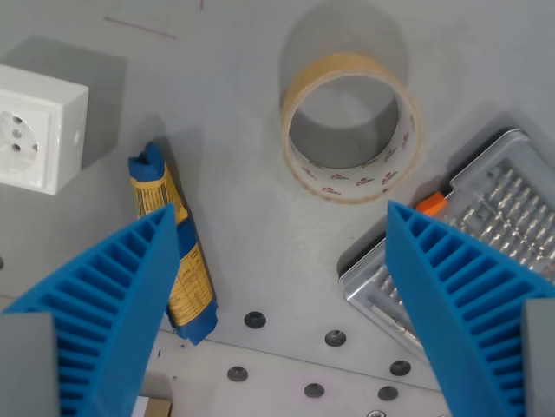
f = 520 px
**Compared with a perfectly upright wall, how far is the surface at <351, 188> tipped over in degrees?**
1°

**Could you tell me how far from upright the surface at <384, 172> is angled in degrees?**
1°

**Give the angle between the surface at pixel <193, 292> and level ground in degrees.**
52°

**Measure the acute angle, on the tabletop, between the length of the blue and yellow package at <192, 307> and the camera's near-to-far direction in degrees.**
12°

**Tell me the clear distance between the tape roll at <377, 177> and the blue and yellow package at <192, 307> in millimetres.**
79 mm

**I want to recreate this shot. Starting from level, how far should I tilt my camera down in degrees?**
65°

